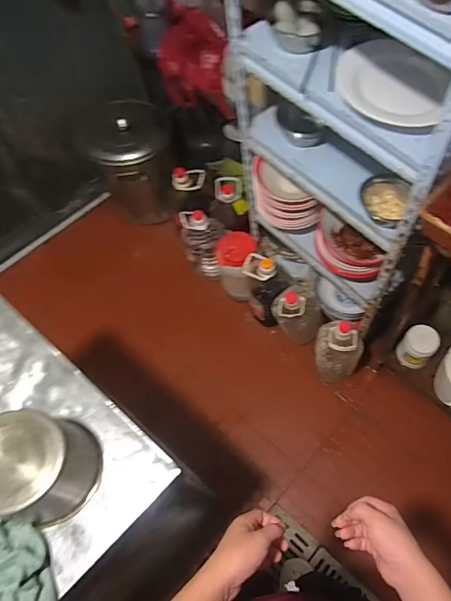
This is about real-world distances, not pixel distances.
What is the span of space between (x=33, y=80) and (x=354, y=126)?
1391 mm

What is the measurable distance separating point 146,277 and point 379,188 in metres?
1.195

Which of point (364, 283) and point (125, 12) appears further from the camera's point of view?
point (125, 12)

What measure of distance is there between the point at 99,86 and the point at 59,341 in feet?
3.579

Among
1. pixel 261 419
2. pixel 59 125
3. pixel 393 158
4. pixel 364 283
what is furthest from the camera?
pixel 59 125

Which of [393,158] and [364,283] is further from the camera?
[364,283]

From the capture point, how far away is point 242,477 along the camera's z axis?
4.625ft

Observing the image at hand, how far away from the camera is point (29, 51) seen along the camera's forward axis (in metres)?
1.746

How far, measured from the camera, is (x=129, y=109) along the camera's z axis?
1.998 meters

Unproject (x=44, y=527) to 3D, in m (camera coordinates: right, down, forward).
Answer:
(-0.276, 0.366, 0.668)

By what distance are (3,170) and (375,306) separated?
1.580 metres

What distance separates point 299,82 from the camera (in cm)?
95.9

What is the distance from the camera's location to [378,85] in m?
0.966

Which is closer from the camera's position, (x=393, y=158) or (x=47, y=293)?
(x=393, y=158)

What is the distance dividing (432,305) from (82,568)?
134.3 cm

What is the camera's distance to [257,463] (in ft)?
4.687

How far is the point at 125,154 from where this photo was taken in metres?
1.903

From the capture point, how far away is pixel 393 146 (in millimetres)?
827

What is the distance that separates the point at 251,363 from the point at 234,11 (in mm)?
1085

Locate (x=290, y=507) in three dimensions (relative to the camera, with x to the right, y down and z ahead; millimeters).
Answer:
(240, 754, 1361)

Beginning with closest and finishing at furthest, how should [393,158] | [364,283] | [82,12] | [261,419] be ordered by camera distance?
[393,158] → [364,283] → [261,419] → [82,12]

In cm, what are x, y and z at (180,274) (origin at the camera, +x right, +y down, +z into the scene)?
(-17.1, -9.2, 190.9)

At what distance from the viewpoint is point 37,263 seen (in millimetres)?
2141
